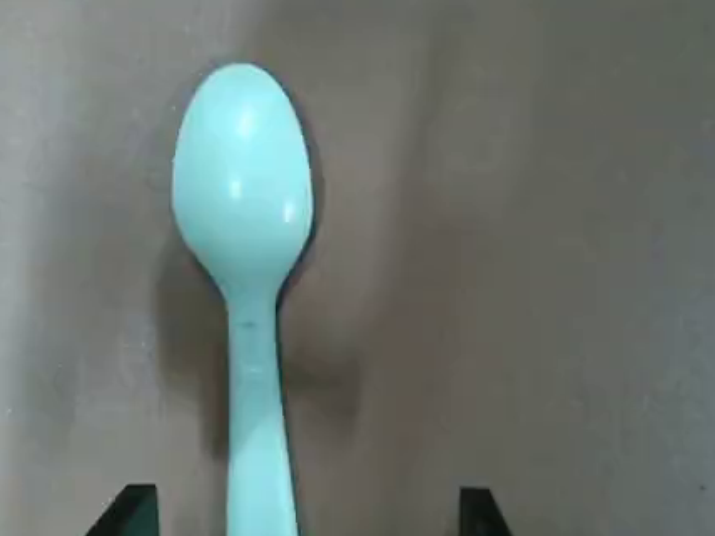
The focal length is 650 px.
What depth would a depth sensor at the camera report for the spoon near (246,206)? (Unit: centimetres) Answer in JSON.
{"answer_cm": 15.0}

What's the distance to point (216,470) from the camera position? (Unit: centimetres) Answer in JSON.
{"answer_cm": 17.7}

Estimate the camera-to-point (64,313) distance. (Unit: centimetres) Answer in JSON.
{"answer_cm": 16.7}

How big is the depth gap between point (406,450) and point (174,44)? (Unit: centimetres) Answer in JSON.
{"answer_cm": 2.3}

